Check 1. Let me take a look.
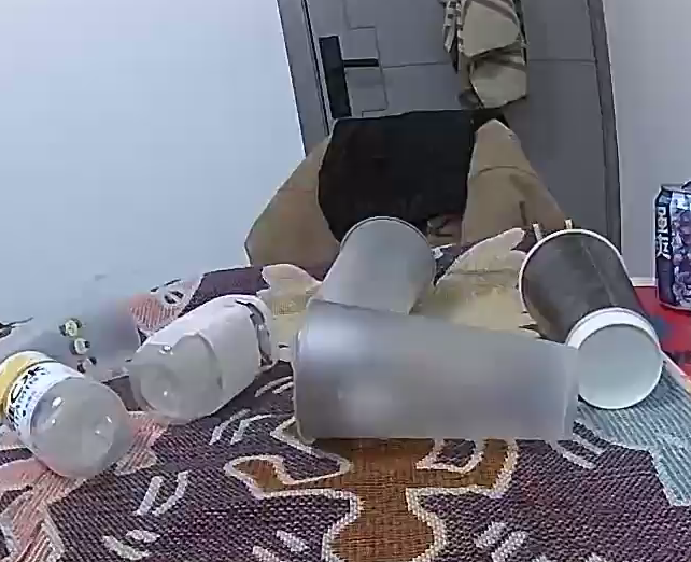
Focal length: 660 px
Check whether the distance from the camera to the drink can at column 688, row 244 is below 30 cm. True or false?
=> False
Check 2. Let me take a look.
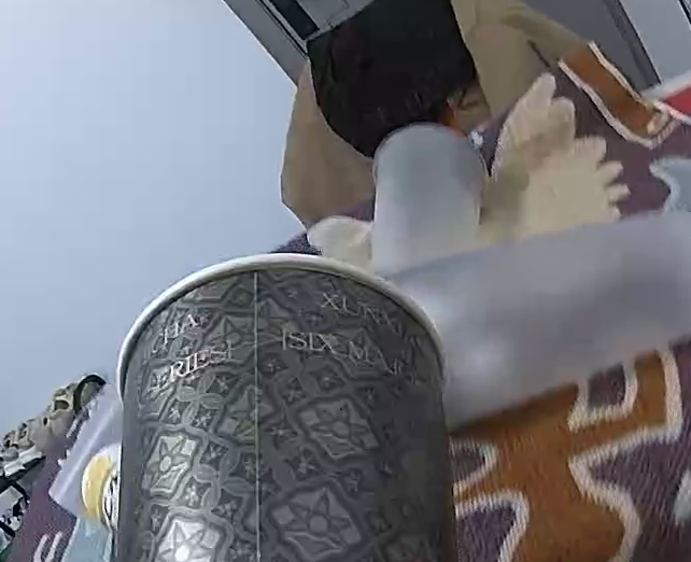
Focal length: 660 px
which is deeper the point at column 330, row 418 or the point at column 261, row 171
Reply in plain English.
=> Checking the point at column 330, row 418 against the point at column 261, row 171, the farther from the camera turns out to be the point at column 261, row 171.
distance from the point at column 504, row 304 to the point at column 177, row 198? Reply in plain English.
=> Measured in 3D, the distance from the point at column 504, row 304 to the point at column 177, row 198 is 166.5 cm.
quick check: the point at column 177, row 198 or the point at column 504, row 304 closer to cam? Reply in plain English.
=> Depth-wise, of the point at column 177, row 198 and the point at column 504, row 304, the nearer is the point at column 504, row 304.
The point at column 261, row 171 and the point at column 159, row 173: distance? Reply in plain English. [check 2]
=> The point at column 159, row 173 lies at a distance from the point at column 261, row 171 of about 28.3 cm.
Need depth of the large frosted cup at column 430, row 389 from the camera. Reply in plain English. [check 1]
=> The large frosted cup at column 430, row 389 has a depth from the camera of 35.4 cm.
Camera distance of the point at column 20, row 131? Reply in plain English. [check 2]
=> The distance between the camera and the point at column 20, row 131 comes out to 171.2 cm.
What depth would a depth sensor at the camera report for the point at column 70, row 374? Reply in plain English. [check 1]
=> In camera coordinates, the point at column 70, row 374 has a depth of 40.0 cm.
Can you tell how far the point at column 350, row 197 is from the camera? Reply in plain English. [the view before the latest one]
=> By my estimate, the point at column 350, row 197 is 115.7 cm from the camera.
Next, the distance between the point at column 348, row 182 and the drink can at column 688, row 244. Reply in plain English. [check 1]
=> As the crow flies, the point at column 348, row 182 to the drink can at column 688, row 244 is 69.8 cm.
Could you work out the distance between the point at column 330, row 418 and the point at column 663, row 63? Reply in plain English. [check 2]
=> The point at column 663, row 63 lies at a distance from the point at column 330, row 418 of about 189.4 cm.
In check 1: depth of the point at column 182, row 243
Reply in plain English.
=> From the lens, the point at column 182, row 243 is about 192.1 cm away.
